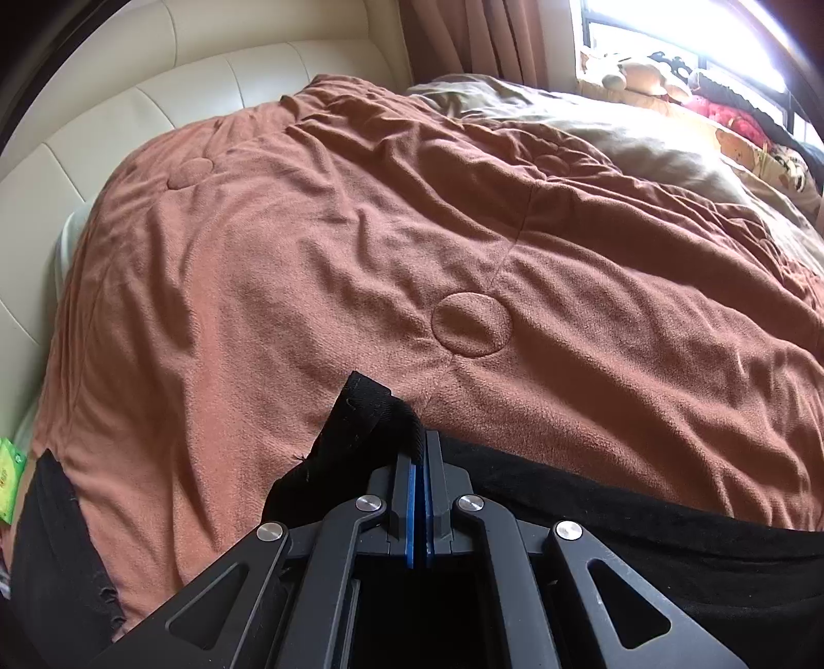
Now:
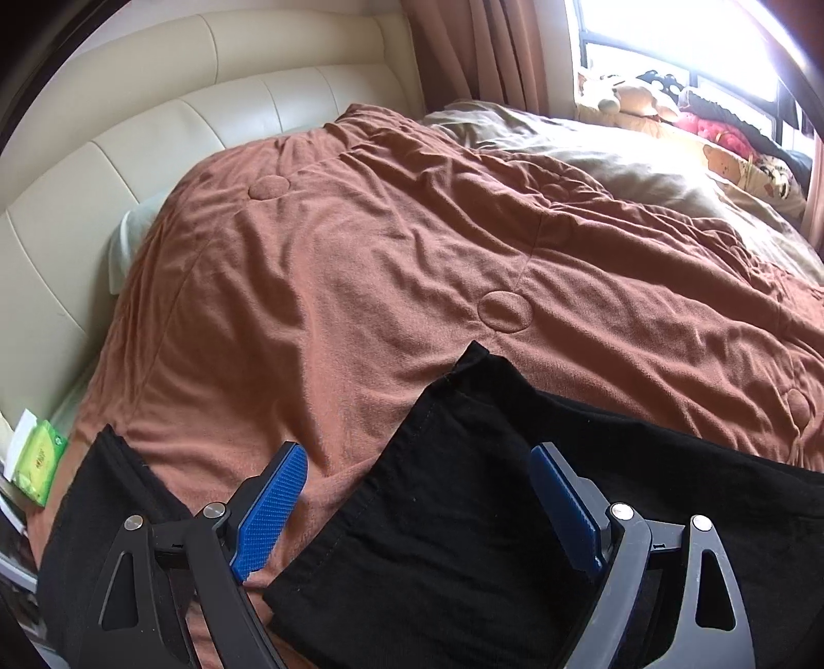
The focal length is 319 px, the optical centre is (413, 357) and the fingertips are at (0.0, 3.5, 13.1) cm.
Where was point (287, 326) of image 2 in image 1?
[179, 351]
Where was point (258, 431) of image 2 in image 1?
[159, 477]
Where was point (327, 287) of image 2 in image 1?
[234, 294]
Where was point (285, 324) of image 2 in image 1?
[177, 348]
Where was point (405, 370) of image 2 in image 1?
[319, 412]
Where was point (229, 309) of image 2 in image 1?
[131, 327]
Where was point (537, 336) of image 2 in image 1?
[516, 363]
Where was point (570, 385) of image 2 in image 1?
[560, 445]
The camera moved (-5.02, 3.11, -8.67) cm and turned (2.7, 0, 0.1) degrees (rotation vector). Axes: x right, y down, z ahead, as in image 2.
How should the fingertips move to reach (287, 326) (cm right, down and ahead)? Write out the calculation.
Match in image 1: (179, 351)
Lens distortion: too large to triangulate
Depth by eye: about 26.1 cm
Right of the camera: about -10.9 cm
Down from the camera: about -2.7 cm
Offset = (right, down, depth) - fingertips = (-10.9, -2.7, 26.1) - (0.0, 3.5, 13.1) = (-10.9, -6.2, 13.0) cm
Between the fingers? no
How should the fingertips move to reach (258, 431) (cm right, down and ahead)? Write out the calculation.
Match in image 1: (159, 477)
Lens distortion: too large to triangulate
Depth by eye: about 24.5 cm
Right of the camera: about -13.2 cm
Down from the camera: about 6.3 cm
Offset = (right, down, depth) - fingertips = (-13.2, 6.3, 24.5) - (0.0, 3.5, 13.1) = (-13.2, 2.8, 11.4) cm
Between the fingers? no
